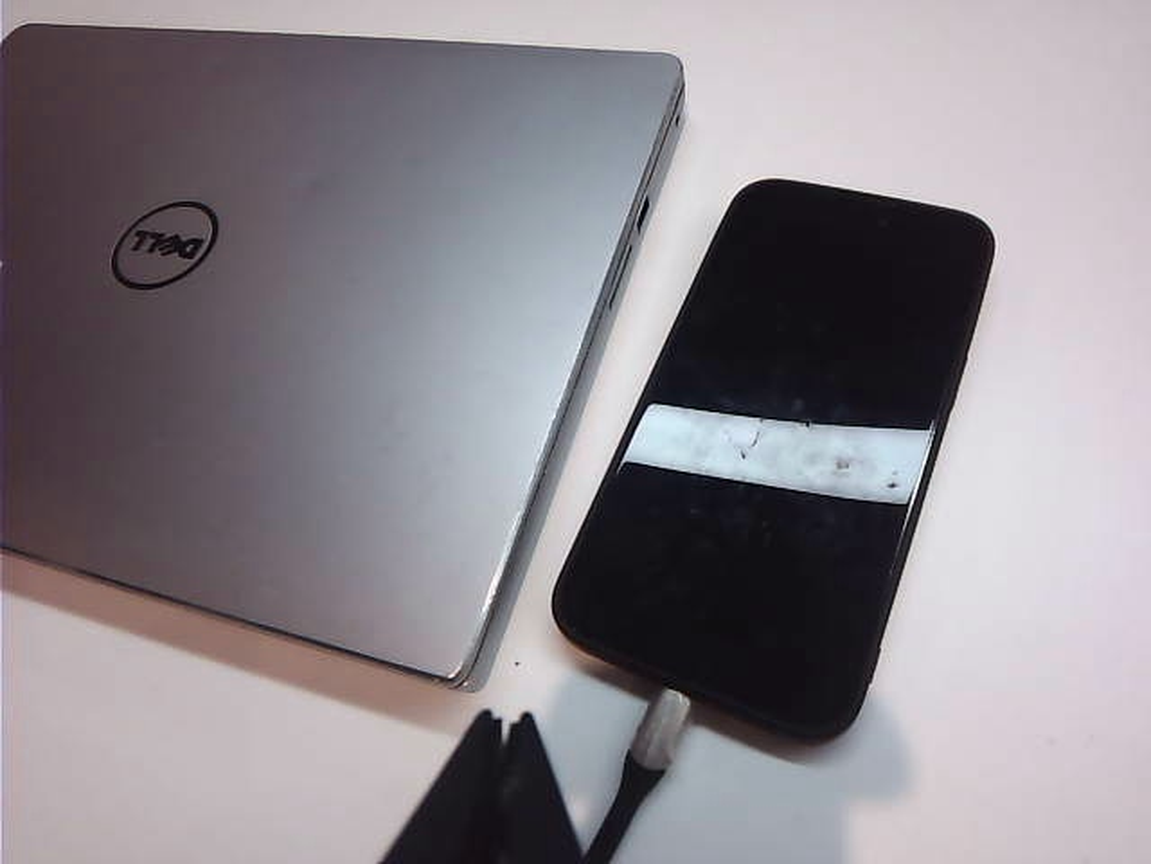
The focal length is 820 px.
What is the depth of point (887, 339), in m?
0.232
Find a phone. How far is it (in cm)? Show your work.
Location: (738, 557)
Opposite edges: (648, 383), (924, 493)
Size in the image = √((924 - 648)² + (493 - 383)²) = 297 px
Actual size ≈ 8.0 cm
Distance = focal length × actual size / size in the image = 820 × 8.0 / 297 = 22.1 cm
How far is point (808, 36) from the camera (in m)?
0.318
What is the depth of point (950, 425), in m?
0.230
